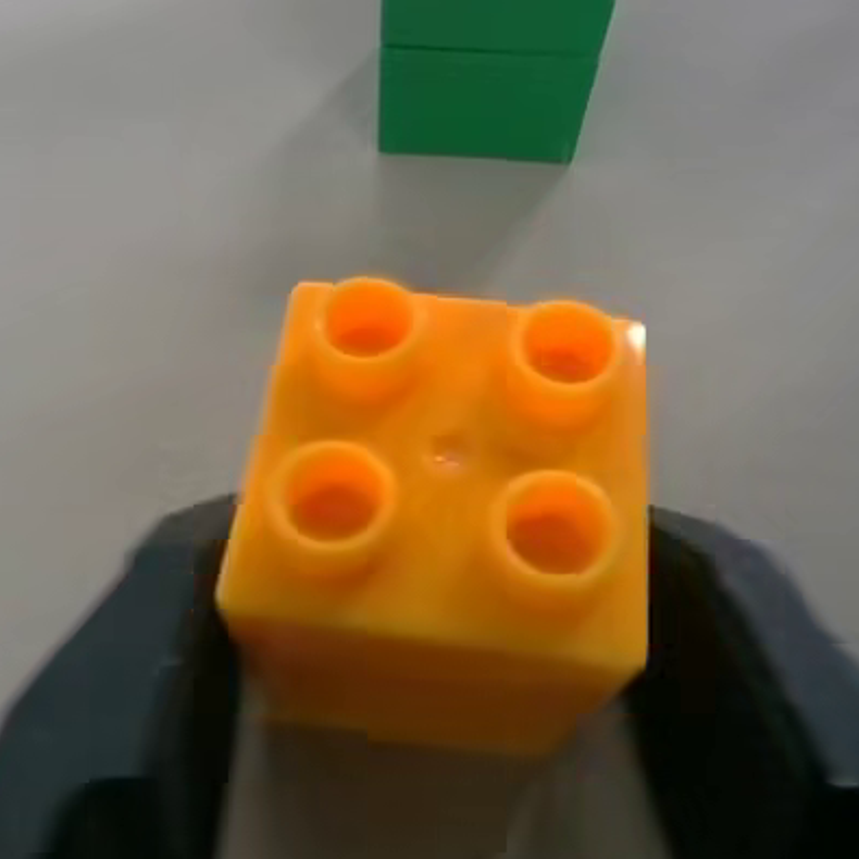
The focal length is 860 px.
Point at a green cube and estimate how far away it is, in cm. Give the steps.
Position in the image: (451, 101)
Opposite edges: (381, 99), (583, 110)
Apparent size = √((583 − 381)² + (110 − 99)²) = 202 px
Actual size ≈ 3.0 cm
Depth = focal length × actual size / apparent size = 860 × 3.0 / 202 = 12.8 cm
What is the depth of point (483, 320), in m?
0.082
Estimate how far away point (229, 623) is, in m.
0.073
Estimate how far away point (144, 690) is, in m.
0.065
